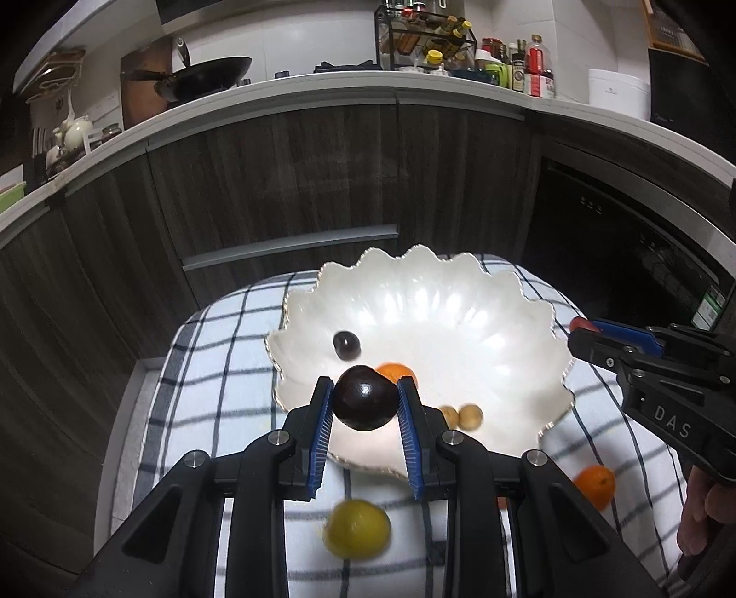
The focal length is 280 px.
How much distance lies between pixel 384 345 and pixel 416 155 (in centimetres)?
49.5

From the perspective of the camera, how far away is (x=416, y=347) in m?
0.31

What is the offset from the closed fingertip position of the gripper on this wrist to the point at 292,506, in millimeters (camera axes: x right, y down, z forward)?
(-57, 120, 52)

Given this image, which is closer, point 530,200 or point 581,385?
point 581,385

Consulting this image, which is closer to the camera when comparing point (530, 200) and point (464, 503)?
point (464, 503)

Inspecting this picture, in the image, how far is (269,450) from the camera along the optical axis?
68 millimetres

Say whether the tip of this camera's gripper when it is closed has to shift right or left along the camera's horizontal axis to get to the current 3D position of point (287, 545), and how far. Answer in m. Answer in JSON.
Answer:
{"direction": "left", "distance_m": 0.058}

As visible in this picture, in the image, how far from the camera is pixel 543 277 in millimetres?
693

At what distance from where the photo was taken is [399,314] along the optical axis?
13.64 inches

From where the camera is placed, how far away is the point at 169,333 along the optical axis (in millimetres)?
770

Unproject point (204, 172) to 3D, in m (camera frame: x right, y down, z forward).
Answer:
(-0.364, -0.320, 0.509)

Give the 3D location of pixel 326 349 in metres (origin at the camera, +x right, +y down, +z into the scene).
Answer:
(-0.040, 0.038, 0.296)

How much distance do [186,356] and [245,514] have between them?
327mm

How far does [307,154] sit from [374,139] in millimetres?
153

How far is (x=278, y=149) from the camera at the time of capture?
0.52 metres

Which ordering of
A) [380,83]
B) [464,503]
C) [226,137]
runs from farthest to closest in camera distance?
[226,137] > [380,83] > [464,503]

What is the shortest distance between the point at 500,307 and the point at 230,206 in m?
0.60

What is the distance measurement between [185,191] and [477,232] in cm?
77.8

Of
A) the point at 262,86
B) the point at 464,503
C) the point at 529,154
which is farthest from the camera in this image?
the point at 529,154

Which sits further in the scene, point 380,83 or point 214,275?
point 214,275

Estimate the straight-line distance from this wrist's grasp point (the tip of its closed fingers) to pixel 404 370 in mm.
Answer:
116

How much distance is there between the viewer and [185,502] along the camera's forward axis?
1.77 inches

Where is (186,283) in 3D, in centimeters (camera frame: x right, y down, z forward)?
(-49.8, -8.3, 67.4)

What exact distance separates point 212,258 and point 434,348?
2.006 feet

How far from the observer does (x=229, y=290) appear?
0.72 m

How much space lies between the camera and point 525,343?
266 mm

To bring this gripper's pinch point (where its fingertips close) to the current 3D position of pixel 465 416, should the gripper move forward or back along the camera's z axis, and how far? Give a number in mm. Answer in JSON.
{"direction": "forward", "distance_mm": 88}
